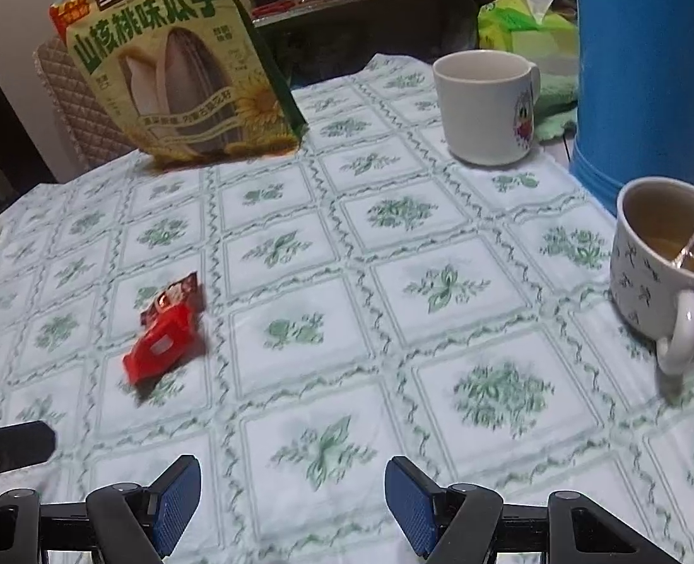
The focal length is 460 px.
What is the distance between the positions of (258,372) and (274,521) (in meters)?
0.095

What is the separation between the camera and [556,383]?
9.14 inches

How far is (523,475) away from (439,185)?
24.7 cm

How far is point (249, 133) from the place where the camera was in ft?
1.511

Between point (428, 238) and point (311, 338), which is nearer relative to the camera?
point (311, 338)

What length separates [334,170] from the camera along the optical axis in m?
0.427

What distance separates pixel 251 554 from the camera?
0.640 feet

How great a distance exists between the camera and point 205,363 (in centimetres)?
28.9

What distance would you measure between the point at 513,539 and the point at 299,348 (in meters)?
0.214

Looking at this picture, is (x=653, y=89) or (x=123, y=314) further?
(x=123, y=314)

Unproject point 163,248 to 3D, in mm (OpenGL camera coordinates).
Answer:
(-161, 33, -396)

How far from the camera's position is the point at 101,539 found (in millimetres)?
63

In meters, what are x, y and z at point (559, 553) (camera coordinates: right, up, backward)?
(0.036, -0.042, -0.062)

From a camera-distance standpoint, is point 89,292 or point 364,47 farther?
point 364,47

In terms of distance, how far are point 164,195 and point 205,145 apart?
0.228 ft

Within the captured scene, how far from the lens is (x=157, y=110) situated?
442 millimetres

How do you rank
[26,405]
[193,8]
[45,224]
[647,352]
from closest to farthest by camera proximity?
[647,352] → [26,405] → [193,8] → [45,224]

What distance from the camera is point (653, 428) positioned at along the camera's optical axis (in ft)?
0.654

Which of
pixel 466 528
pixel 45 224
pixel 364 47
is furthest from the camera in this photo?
pixel 364 47

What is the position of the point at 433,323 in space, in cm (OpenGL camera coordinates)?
(5.2, -2.4, -27.9)

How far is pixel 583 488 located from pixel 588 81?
0.282m

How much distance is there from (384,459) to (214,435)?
0.098m

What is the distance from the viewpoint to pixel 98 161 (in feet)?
3.612
